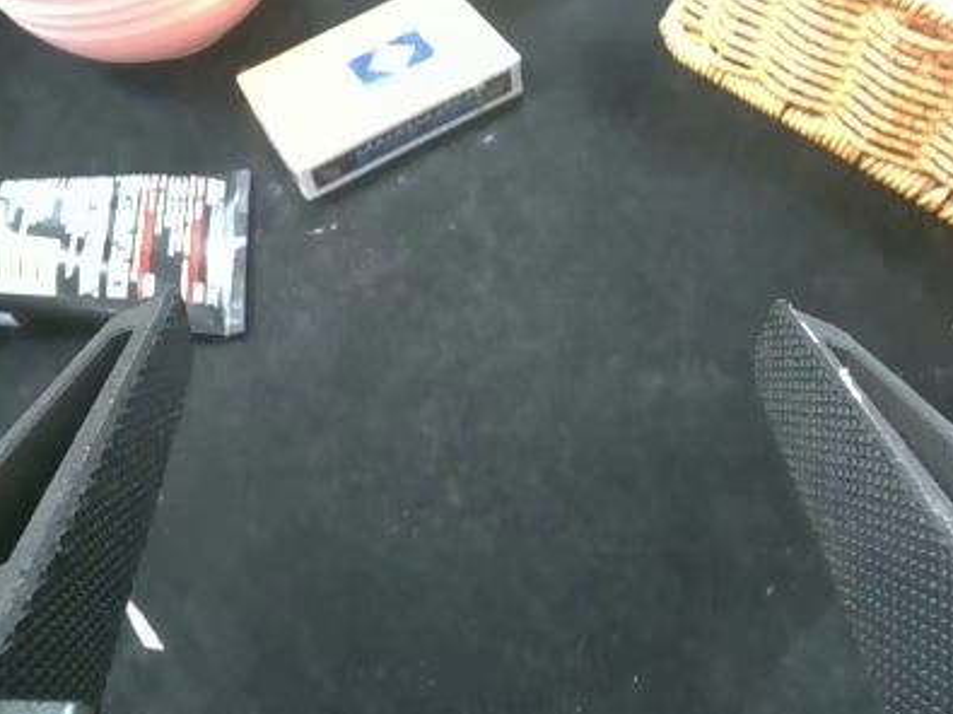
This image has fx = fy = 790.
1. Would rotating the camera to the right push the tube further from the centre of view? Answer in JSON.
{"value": "yes"}
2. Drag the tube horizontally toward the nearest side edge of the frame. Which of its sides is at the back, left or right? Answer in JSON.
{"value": "right"}
